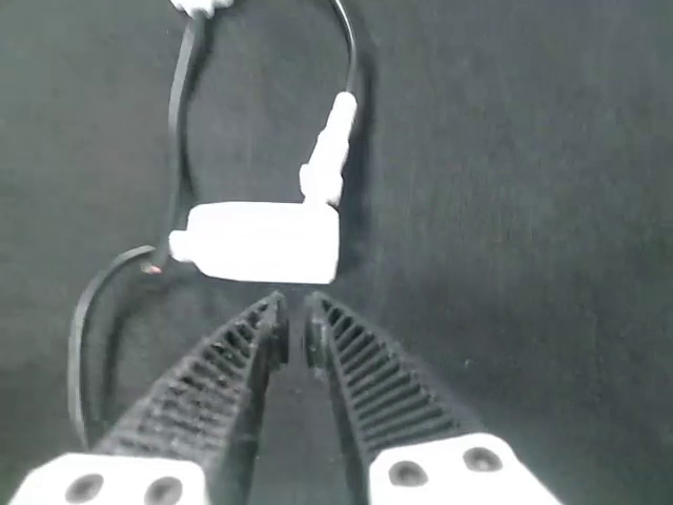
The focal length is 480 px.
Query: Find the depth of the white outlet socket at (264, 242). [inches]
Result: 5.9 inches
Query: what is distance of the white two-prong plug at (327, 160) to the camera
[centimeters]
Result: 16.2 centimeters
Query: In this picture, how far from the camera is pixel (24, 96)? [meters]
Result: 0.199 meters
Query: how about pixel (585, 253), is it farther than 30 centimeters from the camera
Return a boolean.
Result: false
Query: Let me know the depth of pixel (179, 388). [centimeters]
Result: 9.4 centimeters
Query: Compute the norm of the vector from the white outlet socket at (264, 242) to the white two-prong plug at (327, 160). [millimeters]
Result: 37 millimeters
